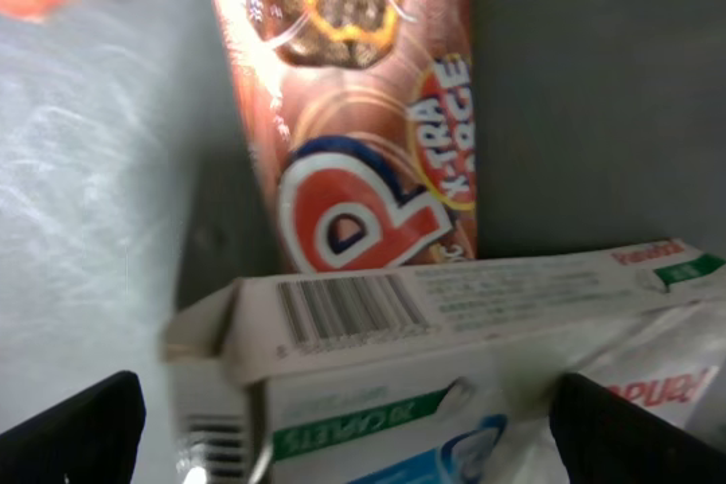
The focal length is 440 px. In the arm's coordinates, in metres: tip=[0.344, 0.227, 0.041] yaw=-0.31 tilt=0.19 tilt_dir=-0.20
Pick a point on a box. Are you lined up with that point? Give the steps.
Box: pixel (391, 363)
Spot straight below the gripper: (339, 396)
Gap right in the image ≈ 0.005 m
Gap up in the image ≈ 0.023 m
Image right, in the arm's axes = (cos(yaw), sin(yaw)) = (cos(-0.31), sin(-0.31)) = (0.952, -0.305)
Image up, in the arm's axes = (-sin(yaw), cos(yaw)) = (0.305, 0.952)
Move = gap right × image right + gap up × image up = 0.005 × (0.952, -0.305) + 0.023 × (0.305, 0.952) = (0.012, 0.020) m
New position = tip + move = (0.344, 0.227) + (0.012, 0.020) = (0.356, 0.247) m
Length of the move = √(0.012² + 0.020²) = 0.023 m
Lined up (within 0.02 m)? 0.023 ≥ 0.02, so no
